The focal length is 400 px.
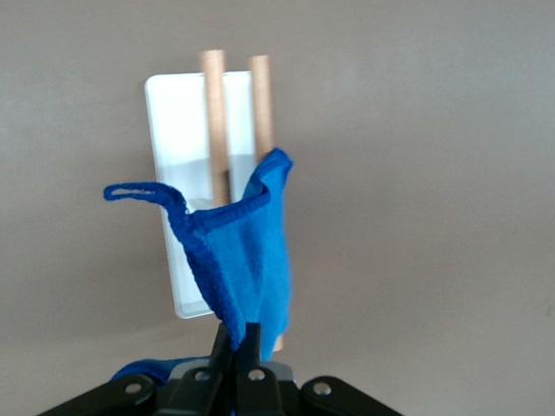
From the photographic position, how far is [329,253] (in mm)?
460

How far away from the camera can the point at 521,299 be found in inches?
23.17

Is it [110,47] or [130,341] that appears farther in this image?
[130,341]

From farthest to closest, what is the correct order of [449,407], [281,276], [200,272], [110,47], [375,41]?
[449,407] > [375,41] > [110,47] > [281,276] > [200,272]

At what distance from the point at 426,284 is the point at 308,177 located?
22.5cm

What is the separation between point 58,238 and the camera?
357mm

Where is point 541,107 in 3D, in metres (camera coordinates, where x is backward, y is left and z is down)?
(-0.538, -0.352, -0.134)

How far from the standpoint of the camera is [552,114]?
0.548 meters

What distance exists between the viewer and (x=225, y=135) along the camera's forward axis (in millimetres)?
382

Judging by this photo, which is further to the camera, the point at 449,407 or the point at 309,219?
the point at 449,407

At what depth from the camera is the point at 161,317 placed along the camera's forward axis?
1.324 ft

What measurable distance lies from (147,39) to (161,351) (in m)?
0.309

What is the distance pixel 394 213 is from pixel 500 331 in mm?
275

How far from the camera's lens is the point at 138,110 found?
0.364 m

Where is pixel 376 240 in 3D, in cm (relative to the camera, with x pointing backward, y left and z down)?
(-48.0, -11.9, 3.9)

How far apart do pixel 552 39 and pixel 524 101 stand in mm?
86

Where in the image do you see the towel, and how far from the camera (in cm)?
[245,259], 16.5 cm

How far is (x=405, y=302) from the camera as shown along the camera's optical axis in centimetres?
51.3

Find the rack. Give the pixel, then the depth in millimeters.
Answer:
(208, 107), 372 millimeters
